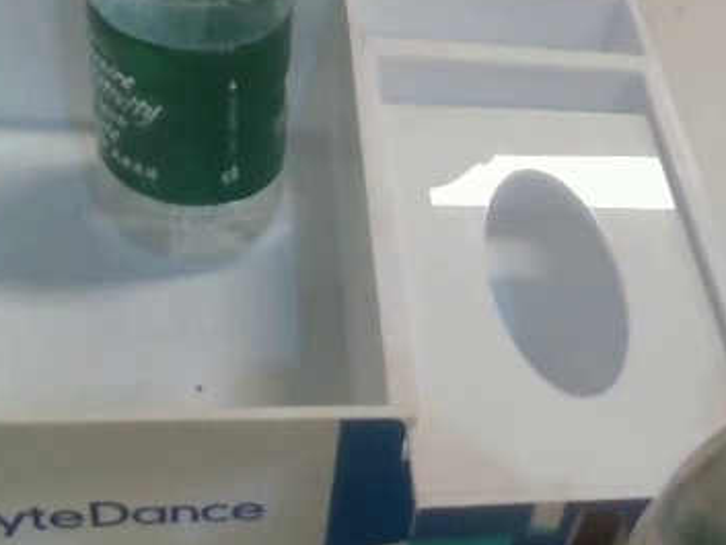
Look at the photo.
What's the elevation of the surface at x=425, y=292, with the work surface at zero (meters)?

0.074 meters

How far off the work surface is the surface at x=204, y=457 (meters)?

0.063 meters

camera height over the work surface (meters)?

0.325 meters

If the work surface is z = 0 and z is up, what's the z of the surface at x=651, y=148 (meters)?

0.073 meters

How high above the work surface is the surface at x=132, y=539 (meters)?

0.027 meters

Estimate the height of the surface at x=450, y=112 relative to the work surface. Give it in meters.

0.074 meters

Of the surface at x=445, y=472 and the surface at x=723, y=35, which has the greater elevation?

the surface at x=445, y=472

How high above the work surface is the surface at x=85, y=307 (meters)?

0.000 meters

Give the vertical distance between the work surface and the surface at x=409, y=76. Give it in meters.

0.073 meters

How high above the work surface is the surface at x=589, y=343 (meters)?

0.062 meters

